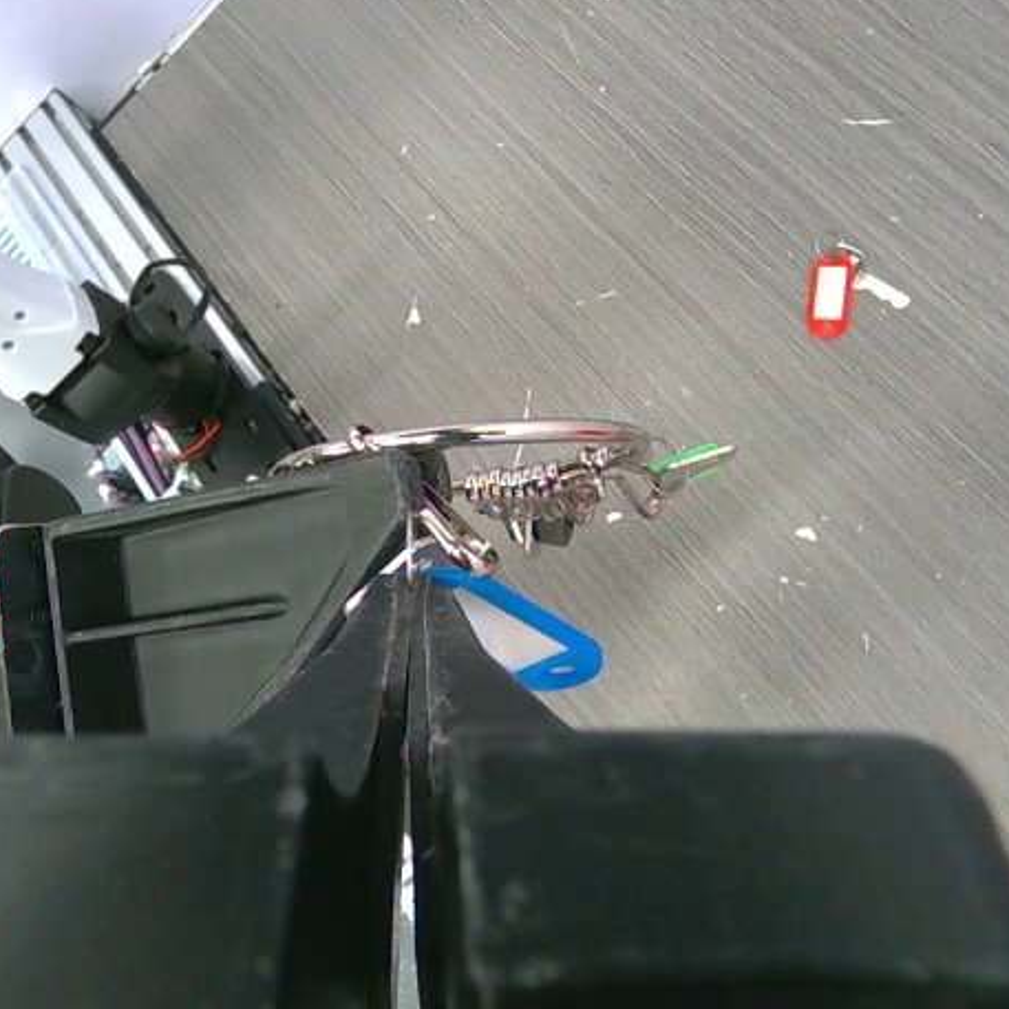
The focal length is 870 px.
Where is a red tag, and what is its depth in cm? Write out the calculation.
Position in the image: (835, 270)
Edge pixels: (825, 339), (835, 251)
Size in the image = sqrt((835 - 825)**2 + (339 - 251)**2) = 89 px
Real size ~ 5.1 cm
Depth = focal length * real size / size in the image = 870 * 5.1 / 89 = 49.9 cm
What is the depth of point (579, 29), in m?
0.57
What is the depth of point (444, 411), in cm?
56.7
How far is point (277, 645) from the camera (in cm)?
16.3
